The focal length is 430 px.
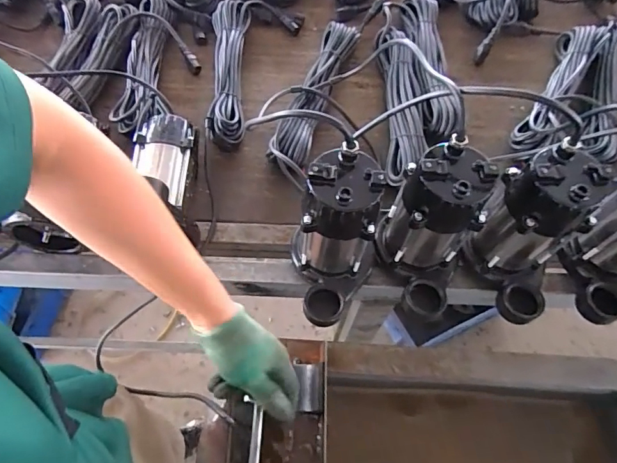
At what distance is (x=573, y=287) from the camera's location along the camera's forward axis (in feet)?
2.134

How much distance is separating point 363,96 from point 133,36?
0.447 metres

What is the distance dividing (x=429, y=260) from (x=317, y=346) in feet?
0.645

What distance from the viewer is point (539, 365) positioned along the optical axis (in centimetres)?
59.5

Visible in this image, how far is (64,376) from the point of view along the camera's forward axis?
428 mm

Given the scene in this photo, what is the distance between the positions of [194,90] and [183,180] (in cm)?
26.9

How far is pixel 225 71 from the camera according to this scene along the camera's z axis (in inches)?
29.98

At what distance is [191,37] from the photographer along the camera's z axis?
2.871ft

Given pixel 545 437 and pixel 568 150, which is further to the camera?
pixel 545 437

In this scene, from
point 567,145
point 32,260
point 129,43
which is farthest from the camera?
point 129,43

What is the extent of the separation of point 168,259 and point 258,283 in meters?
0.241

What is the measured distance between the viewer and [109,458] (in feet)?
1.454

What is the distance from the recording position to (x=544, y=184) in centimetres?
49.6

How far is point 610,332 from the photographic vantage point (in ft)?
4.701

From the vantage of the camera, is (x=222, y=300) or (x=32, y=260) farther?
(x=32, y=260)

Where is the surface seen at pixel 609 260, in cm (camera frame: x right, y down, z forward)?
(41.6, 4.2, 62.3)

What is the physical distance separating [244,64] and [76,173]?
1.959ft

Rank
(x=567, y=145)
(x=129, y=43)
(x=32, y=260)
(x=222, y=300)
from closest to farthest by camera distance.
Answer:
(x=222, y=300) → (x=567, y=145) → (x=32, y=260) → (x=129, y=43)

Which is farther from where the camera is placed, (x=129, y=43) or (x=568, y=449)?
(x=129, y=43)

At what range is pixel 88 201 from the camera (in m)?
0.360

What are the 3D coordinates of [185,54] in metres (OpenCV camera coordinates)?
(-0.233, -0.331, 0.801)

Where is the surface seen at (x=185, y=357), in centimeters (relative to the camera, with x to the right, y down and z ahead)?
(-38.8, 39.5, 131.8)

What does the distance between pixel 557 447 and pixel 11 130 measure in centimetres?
84.7
